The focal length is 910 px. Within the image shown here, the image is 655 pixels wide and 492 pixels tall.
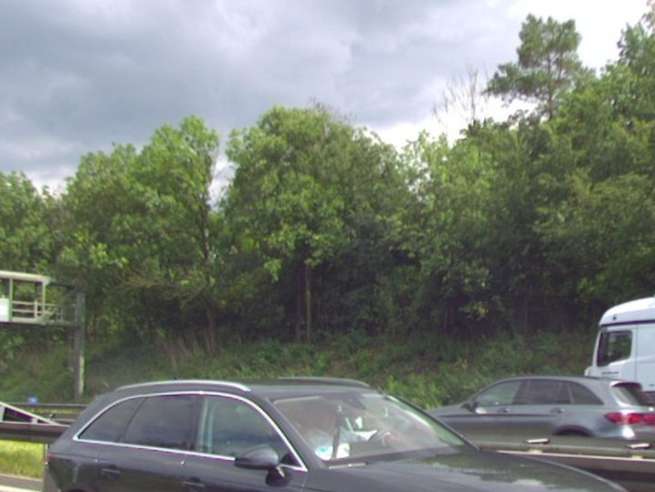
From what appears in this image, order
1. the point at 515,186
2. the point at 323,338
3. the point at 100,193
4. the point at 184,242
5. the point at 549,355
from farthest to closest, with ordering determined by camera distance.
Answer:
the point at 184,242
the point at 100,193
the point at 323,338
the point at 515,186
the point at 549,355

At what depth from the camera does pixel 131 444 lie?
23.0 ft

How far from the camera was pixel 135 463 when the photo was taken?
18.7 ft

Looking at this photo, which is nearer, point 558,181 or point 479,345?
point 558,181

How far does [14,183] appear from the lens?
254 ft

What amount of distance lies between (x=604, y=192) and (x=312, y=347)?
2054cm

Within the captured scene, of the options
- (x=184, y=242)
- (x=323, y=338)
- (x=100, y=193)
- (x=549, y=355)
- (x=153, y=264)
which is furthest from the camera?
(x=184, y=242)

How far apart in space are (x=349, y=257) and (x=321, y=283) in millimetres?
8324

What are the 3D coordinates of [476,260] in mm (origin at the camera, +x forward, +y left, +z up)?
(42483, -6963, -670)

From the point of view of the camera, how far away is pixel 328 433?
684cm

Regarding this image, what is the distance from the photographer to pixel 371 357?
4799 centimetres

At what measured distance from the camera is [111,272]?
197 feet

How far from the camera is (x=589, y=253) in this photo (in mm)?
39990

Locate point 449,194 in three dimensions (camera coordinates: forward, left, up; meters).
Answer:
(45.51, -6.10, 2.46)

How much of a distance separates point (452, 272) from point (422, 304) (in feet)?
9.75

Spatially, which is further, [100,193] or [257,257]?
[100,193]

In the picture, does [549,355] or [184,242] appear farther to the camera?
[184,242]

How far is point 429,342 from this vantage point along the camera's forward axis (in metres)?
45.2

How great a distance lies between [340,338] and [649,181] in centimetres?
2084

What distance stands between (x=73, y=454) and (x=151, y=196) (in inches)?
2018

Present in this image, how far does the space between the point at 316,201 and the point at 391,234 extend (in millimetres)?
6187

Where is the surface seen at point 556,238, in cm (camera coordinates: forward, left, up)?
(3800, -963, 32)

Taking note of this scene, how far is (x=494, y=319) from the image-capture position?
4321cm
